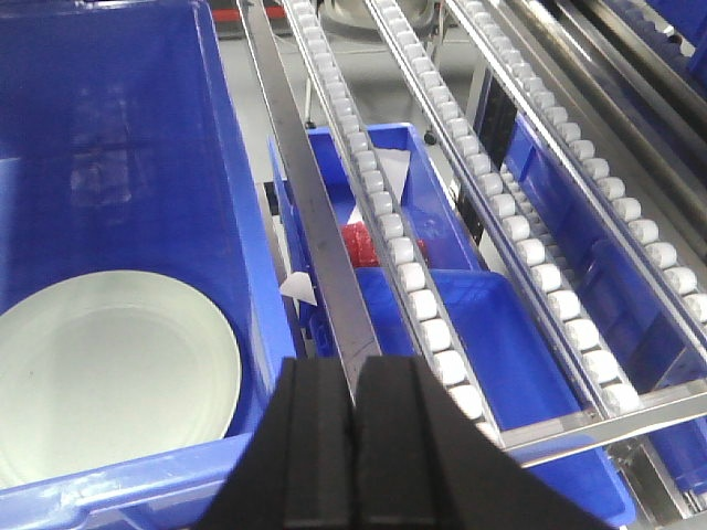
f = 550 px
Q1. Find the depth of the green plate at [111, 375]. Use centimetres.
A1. Close to 45.0 cm.

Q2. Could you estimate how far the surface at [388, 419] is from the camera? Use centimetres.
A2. It's 9.2 cm away.

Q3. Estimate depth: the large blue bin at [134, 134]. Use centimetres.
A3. Somewhere near 62.6 cm.

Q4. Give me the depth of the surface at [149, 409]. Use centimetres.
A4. Maybe 43.4 cm.

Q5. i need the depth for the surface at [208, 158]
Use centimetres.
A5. I'd estimate 64.0 cm.

